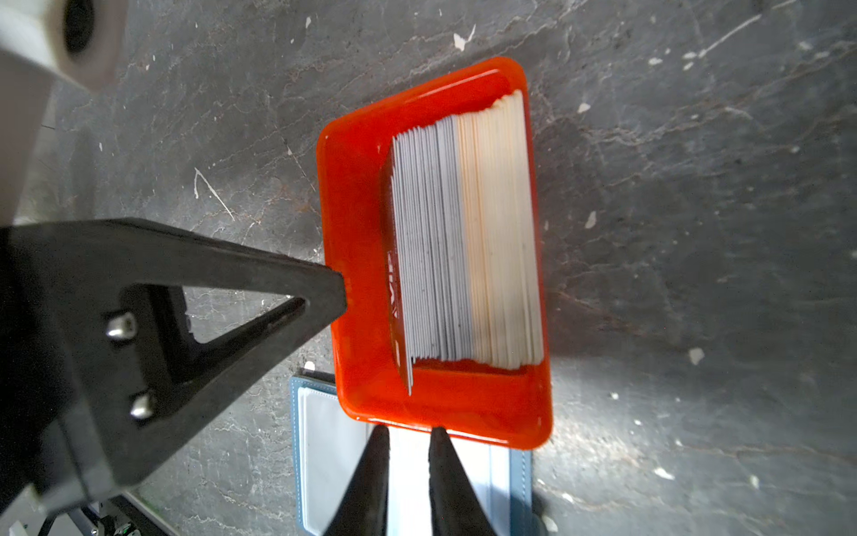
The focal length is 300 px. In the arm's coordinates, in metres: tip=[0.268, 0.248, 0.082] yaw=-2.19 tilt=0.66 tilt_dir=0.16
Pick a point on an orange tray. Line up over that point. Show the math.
Orange tray: pixel (495, 417)
Spot straight below the gripper: (452, 389)
Offset right in the picture ≈ 0.019 m
Offset up in the picture ≈ -0.005 m
Picture right, in the arm's axes = (cos(yaw), sin(yaw)) = (cos(-2.19), sin(-2.19)) = (-0.580, -0.814)
Picture up, in the arm's axes = (-sin(yaw), cos(yaw)) = (0.814, -0.580)
Move = offset right × picture right + offset up × picture up = 0.019 × (-0.580, -0.814) + (-0.005) × (0.814, -0.580) = (-0.015, -0.013) m
Target = tip + move = (0.268, 0.248) + (-0.015, -0.013) = (0.253, 0.235) m
Length of the move = √((-0.015)² + (-0.013)²) = 0.01985 m
Lined up before the move (within 0.02 m)? 0.01985 < 0.02, so yes
